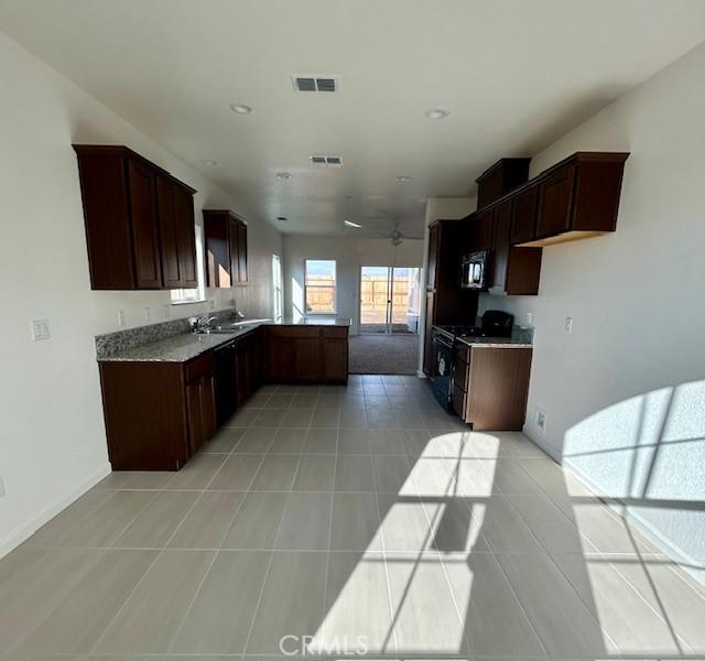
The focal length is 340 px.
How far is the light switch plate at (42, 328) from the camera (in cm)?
199.9
